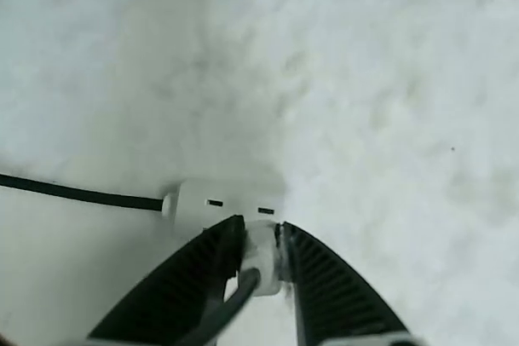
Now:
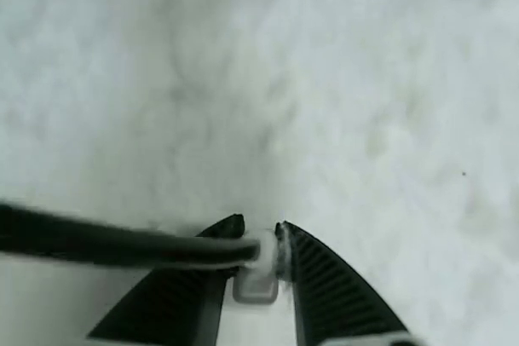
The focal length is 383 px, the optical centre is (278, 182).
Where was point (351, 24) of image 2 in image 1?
[362, 12]
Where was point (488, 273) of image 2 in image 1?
[470, 237]
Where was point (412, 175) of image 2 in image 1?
[408, 148]
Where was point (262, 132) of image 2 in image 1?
[276, 102]
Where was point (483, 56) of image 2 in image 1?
[475, 48]
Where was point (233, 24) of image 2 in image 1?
[257, 5]
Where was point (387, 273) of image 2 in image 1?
[381, 233]
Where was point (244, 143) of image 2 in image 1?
[260, 111]
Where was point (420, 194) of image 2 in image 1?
[414, 165]
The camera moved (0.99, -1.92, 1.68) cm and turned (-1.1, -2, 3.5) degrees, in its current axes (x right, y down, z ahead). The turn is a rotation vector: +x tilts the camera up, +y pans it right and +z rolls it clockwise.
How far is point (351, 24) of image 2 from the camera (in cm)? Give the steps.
Match in image 1: (362, 12)
Lens distortion: small
Without the rotation = (362, 12) rotated by (1.1, 2, -3.5) degrees = (366, -4)
Parallax in y = -4 - 24 = -28 px
Pixels from centre = -4 - 182 = -186 px
Depth = (focal length * move down - pixels from centre * move ahead) / parallax = (383 * (-1.92) - (-186) * 1.68) / (-28) = (-735.36 - (-312.48)) / (-28) = -422.88 / (-28) = 15.1 cm
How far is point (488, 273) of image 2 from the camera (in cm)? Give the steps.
Match in image 1: (470, 237)
Lens distortion: small
Without the rotation = (470, 237) rotated by (1.1, 2, -3.5) degrees = (489, 218)
Parallax in y = 218 - 273 = -55 px
Pixels from centre = 218 - 182 = 36 px
Depth = (focal length * move down - pixels from centre * move ahead) / parallax = (383 * (-1.92) - 36 * 1.68) / (-55) = (-735.36 - 60.48) / (-55) = -795.84 / (-55) = 14.5 cm
